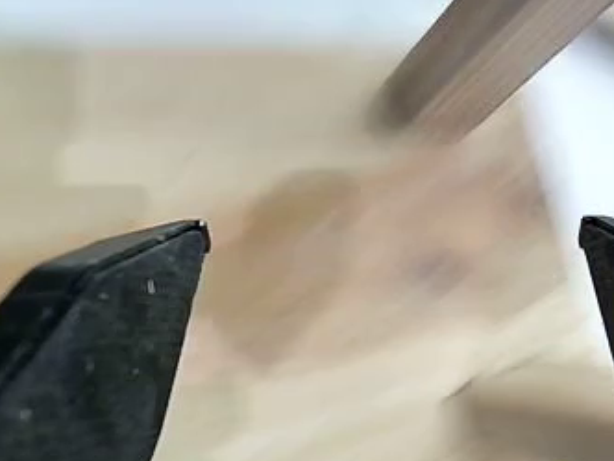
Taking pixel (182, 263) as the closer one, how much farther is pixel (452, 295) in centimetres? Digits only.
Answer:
9
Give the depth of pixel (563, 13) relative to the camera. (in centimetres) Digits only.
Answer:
15
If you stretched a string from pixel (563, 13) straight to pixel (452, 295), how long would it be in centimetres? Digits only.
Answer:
9
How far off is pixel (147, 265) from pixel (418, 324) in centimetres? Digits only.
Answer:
11
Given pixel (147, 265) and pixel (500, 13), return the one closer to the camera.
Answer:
pixel (147, 265)
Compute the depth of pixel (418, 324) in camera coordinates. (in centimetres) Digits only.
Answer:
18
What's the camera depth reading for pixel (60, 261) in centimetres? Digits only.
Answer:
8
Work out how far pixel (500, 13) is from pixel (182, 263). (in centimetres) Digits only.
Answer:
11
